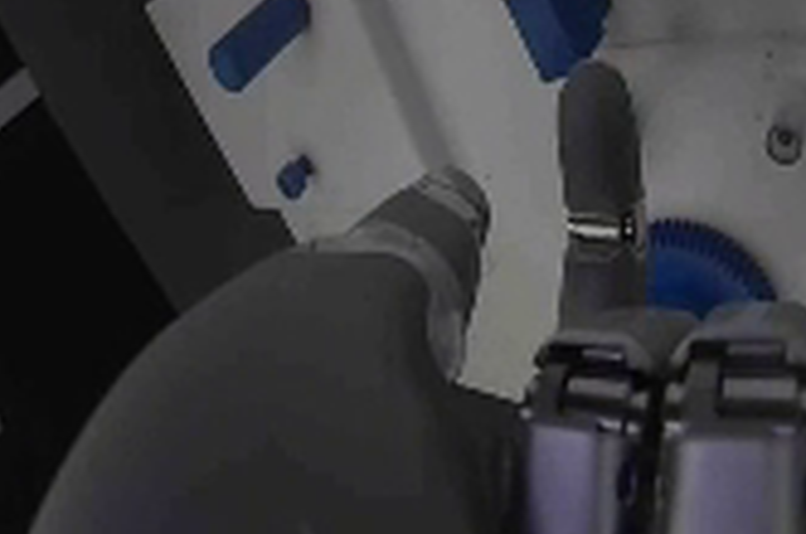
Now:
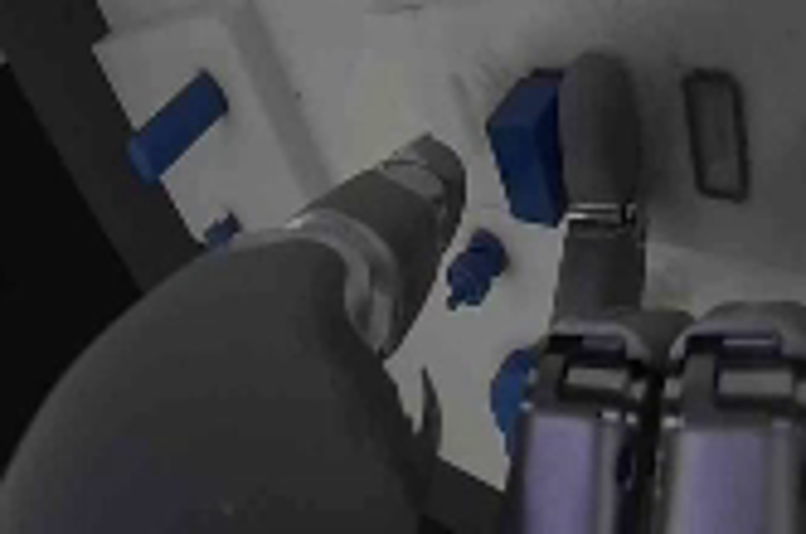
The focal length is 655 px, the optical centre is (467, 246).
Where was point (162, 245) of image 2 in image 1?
[207, 242]
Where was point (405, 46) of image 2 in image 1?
out of view
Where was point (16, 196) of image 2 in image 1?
[39, 242]
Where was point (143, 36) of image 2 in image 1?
out of view
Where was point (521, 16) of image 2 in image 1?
out of view
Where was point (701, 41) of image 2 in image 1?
out of view
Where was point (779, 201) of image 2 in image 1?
out of view
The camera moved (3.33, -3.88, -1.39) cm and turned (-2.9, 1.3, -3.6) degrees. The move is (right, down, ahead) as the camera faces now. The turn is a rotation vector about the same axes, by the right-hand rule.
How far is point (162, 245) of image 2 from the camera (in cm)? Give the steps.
In image 1: (207, 242)
Lens distortion: too large to triangulate
Depth by eye ≈ 49.3 cm
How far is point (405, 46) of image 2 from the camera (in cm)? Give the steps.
In image 1: out of view, so can't triangulate
Depth by eye ≈ 16.1 cm
